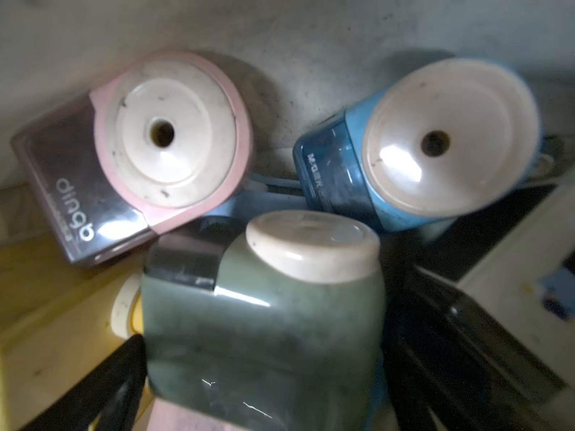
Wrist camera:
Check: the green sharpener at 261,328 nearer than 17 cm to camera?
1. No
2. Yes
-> 2. Yes
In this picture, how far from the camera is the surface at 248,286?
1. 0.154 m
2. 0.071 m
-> 2. 0.071 m
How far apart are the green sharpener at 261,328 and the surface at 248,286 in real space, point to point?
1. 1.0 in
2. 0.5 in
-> 2. 0.5 in
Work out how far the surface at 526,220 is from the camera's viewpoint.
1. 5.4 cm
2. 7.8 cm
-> 2. 7.8 cm
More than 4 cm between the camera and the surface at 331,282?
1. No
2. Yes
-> 2. Yes
